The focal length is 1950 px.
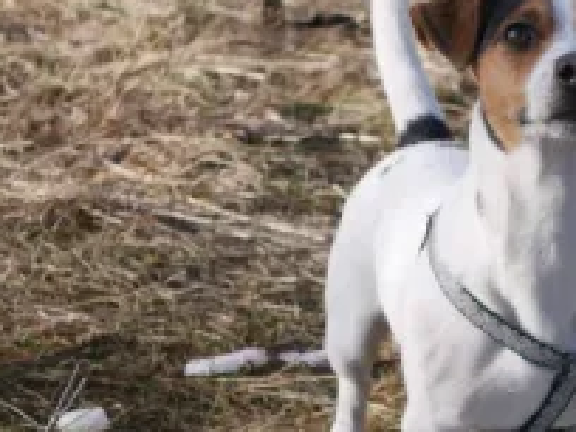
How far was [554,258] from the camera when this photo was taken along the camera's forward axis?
319 cm

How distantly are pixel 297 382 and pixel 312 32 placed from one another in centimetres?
314

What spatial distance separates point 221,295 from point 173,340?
0.36 meters

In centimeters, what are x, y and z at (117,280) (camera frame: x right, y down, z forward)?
(-44, 17, 515)

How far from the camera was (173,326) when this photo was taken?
485cm

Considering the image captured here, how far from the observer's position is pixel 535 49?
3169 millimetres

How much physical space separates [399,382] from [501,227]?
1.32 metres

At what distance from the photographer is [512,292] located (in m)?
3.22

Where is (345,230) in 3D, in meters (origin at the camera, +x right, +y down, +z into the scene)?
(0.12, 0.03, 3.94)

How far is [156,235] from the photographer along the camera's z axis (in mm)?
5476

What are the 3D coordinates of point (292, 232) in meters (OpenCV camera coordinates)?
(0.01, 0.05, 5.50)

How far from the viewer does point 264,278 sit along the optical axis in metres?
5.20

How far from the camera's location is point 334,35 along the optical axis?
740cm

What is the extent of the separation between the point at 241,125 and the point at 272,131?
0.11 m

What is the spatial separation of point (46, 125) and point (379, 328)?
107 inches

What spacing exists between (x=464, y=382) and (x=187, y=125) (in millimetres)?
3230

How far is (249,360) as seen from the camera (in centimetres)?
457

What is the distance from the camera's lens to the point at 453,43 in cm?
340
